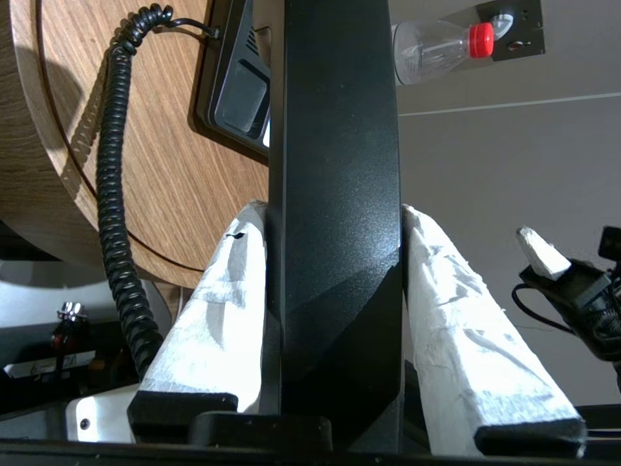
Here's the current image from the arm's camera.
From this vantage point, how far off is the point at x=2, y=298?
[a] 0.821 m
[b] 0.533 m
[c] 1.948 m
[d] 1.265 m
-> b
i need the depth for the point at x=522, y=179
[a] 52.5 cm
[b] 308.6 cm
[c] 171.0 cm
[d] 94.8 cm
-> d
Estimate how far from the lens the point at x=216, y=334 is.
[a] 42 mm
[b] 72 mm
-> b
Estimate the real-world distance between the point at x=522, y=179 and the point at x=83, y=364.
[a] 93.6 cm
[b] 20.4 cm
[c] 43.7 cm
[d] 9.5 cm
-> a
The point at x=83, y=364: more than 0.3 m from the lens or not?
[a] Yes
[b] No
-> a
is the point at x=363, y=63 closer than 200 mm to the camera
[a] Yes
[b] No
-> a
